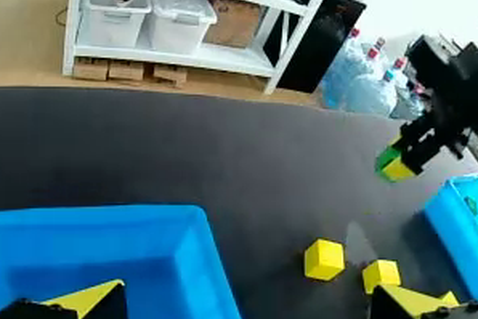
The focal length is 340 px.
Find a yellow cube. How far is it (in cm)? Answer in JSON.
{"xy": [323, 260], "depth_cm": 31.9}
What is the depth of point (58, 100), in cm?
35.1
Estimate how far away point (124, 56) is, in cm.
143.3
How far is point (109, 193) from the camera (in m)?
0.31
